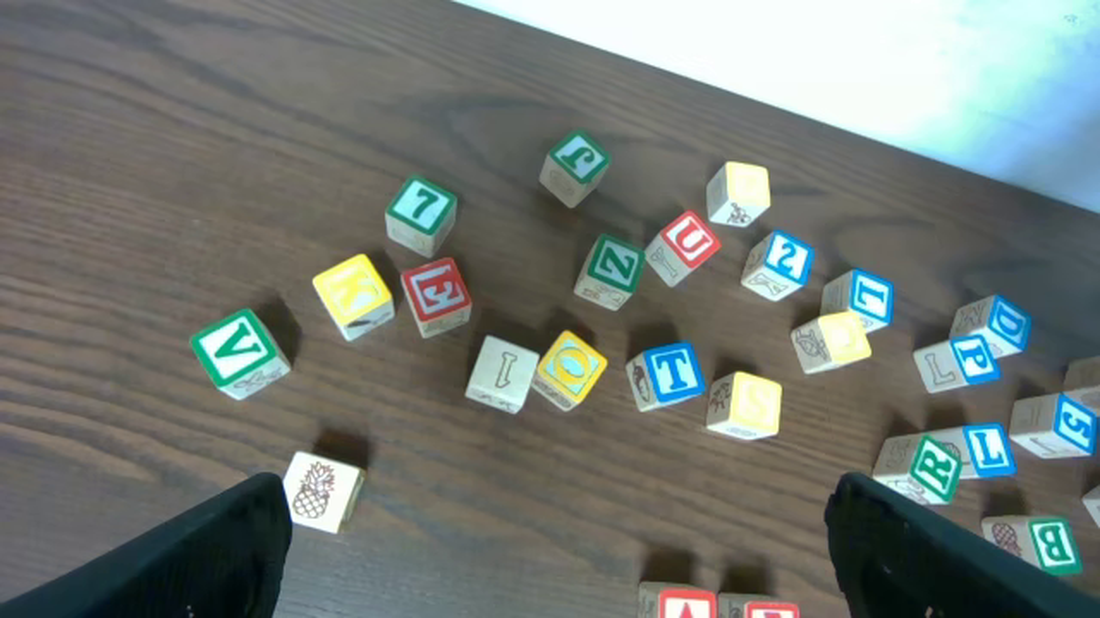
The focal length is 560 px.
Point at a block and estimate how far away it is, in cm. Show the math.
Position in the image: (234, 345)
Opposite edges: (218, 321), (261, 388)
Span in pixels = √((261 − 218)² + (388 − 321)²) = 80 px
Actual span ≈ 3.8 cm
Depth = focal length × actual span ÷ span in pixels = 560 × 3.8 ÷ 80 = 26.6 cm
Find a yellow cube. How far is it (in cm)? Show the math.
Position in the image: (571, 366)
Opposite edges: (549, 397), (588, 345)
Span in pixels = √((588 − 549)² + (397 − 345)²) = 65 px
Actual span ≈ 3.5 cm
Depth = focal length × actual span ÷ span in pixels = 560 × 3.5 ÷ 65 = 30.2 cm
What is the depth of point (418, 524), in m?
0.28
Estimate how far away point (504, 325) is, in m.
0.33
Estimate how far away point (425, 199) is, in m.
0.31
